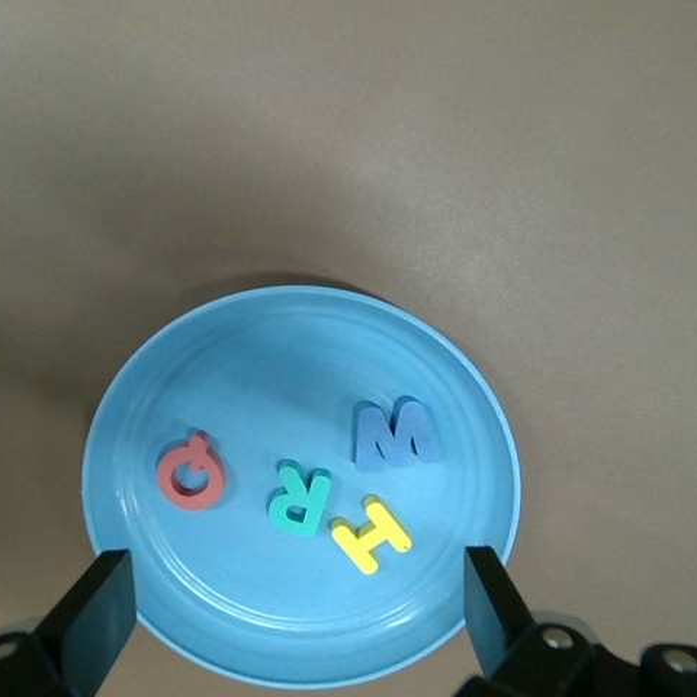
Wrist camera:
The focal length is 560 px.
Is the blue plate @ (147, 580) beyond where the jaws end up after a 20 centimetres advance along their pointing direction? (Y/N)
N.
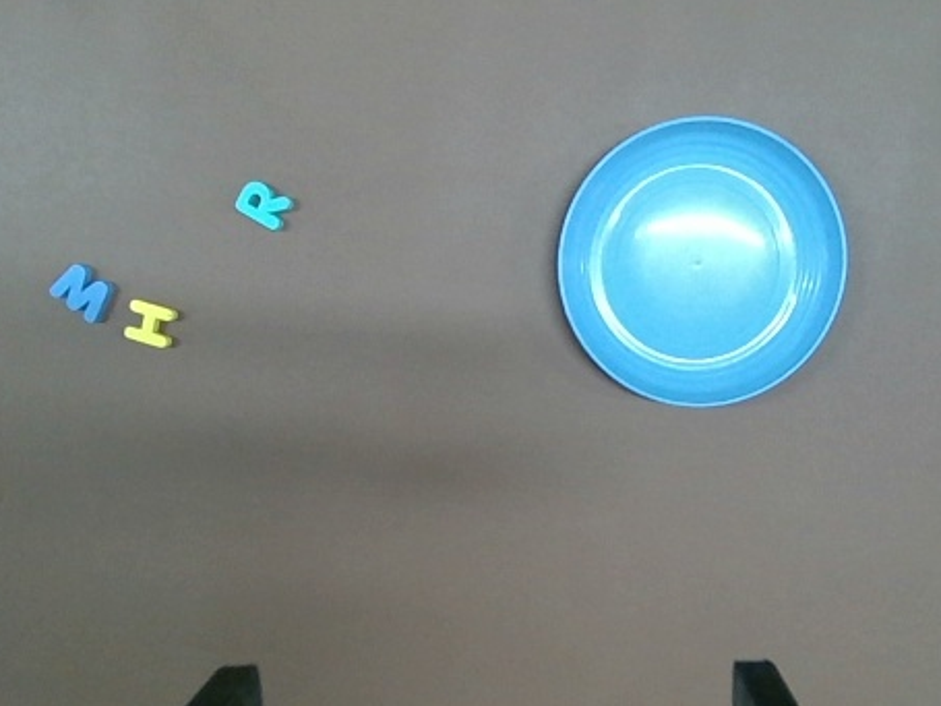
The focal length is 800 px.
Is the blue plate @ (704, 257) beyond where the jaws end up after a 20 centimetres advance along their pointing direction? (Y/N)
Y.
